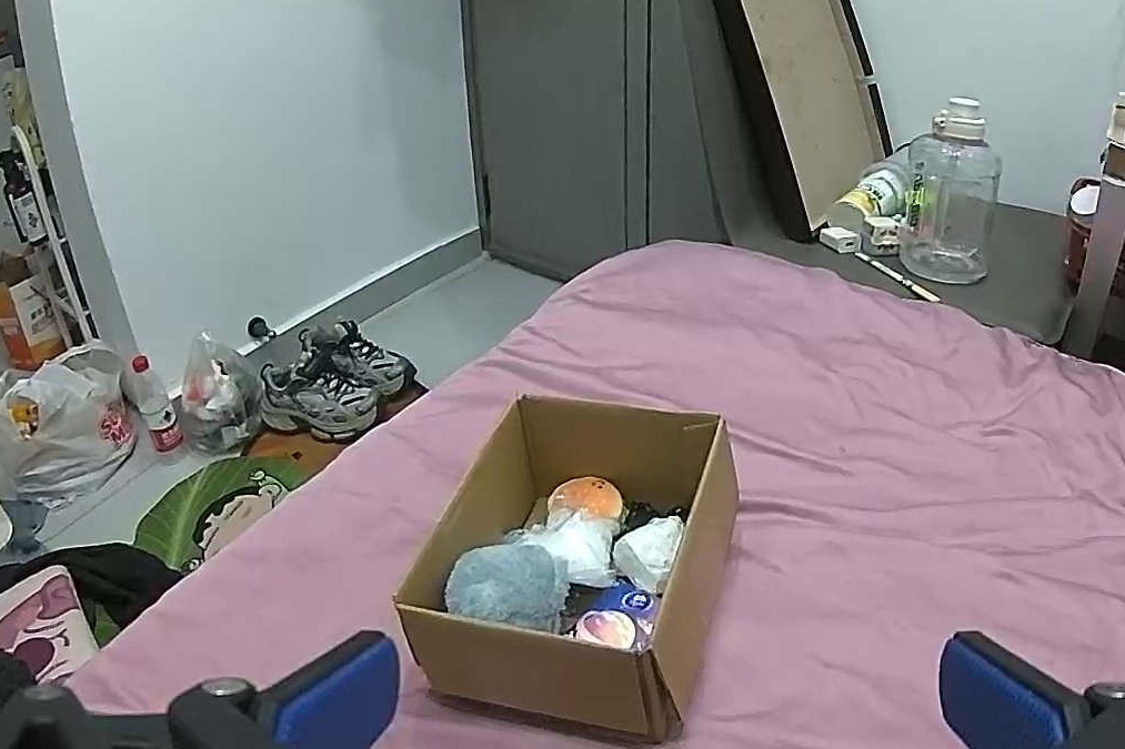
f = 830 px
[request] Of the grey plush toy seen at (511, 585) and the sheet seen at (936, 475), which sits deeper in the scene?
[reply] the sheet
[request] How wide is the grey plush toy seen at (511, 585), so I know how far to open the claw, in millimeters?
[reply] 67 mm
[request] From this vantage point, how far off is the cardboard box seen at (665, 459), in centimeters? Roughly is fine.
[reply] 57 cm
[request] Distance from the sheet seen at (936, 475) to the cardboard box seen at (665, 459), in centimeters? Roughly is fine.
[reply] 23 cm
